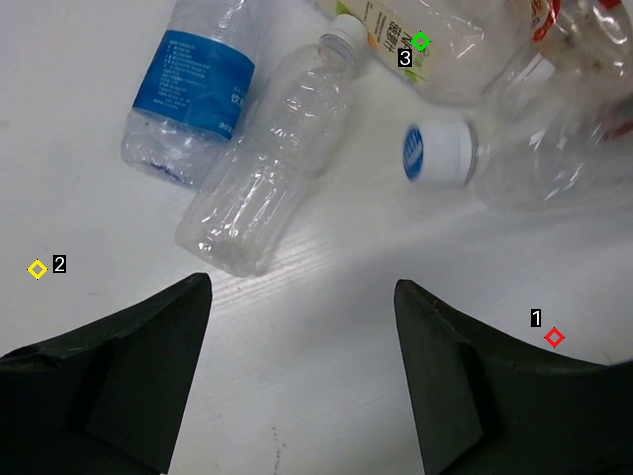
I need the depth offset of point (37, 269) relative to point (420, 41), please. 0.047 metres.
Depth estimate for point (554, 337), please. 0.300 metres.
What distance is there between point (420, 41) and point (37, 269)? 0.350 metres.
